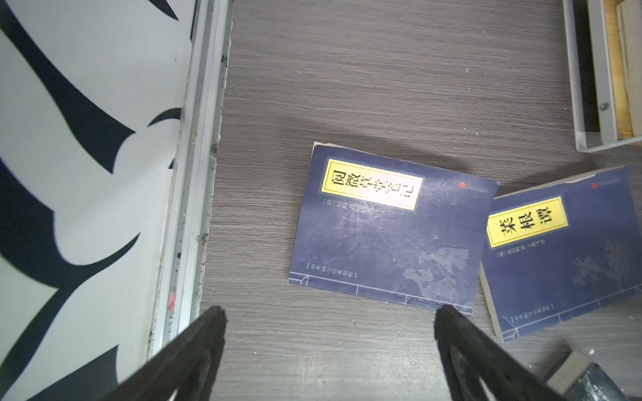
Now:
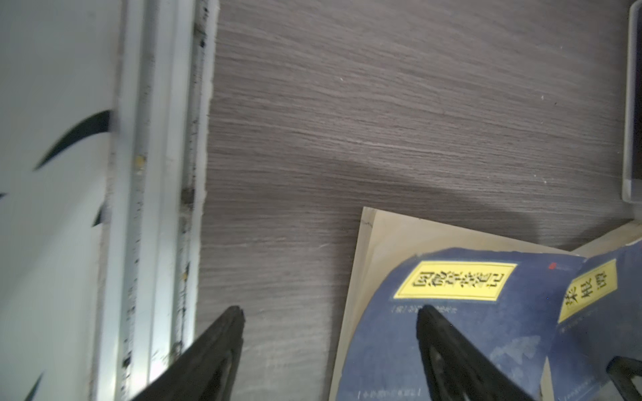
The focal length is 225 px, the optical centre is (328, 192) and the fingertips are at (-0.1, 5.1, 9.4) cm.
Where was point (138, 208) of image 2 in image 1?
[191, 163]
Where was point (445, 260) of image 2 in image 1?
[351, 162]
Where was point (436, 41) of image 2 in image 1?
[366, 42]
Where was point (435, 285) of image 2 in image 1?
[352, 186]
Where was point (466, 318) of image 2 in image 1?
[387, 221]
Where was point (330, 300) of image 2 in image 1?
[292, 206]
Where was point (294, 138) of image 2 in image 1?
[269, 106]
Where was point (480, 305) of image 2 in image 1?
[398, 212]
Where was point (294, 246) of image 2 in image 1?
[268, 168]
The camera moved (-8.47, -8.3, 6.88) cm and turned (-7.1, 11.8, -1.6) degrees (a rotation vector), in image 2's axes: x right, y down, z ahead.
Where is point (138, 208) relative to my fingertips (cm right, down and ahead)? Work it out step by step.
In image 1: (191, 163)
Lens distortion: small
With the camera's turn undone = (191, 163) rotated by (7.1, -11.8, 1.6) degrees = (113, 121)
Parallax in y = 121 − 208 = -87 px
Pixels from centre = 121 − 192 = -71 px
Depth = (focal length × move down − pixels from centre × move ahead) ÷ parallax = (225 × (-8.3) − (-71) × 6.88) ÷ (-87) = (-1867.5 − (-488.48)) ÷ (-87) = -1379.02 ÷ (-87) = 15.9 cm
Right of the camera ≈ -13.6 cm
Down from the camera ≈ 1.1 cm
From the fingertips = (right, down, depth) − fingertips = (-13.6, 1.1, 15.9) − (-0.1, 5.1, 9.4) = (-13.5, -4.0, 6.5) cm
Between the fingers? no
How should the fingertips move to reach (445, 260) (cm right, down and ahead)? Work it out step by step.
In image 1: (351, 162)
Lens distortion: small
With the camera's turn undone = (351, 162) rotated by (7.1, -11.8, 1.6) degrees = (306, 133)
Parallax in x = 306 − 445 = -139 px
Pixels from centre = 306 − 328 = -22 px
Depth = (focal length × move right − pixels from centre × move ahead) ÷ parallax = (225 × (-8.47) − (-22) × 6.88) ÷ (-139) = (-1905.75 − (-151.36)) ÷ (-139) = -1754.39 ÷ (-139) = 12.6 cm
Right of the camera ≈ 6.5 cm
Down from the camera ≈ 3.6 cm
From the fingertips = (right, down, depth) − fingertips = (6.5, 3.6, 12.6) − (-0.1, 5.1, 9.4) = (6.6, -1.5, 3.2) cm
Between the fingers? no
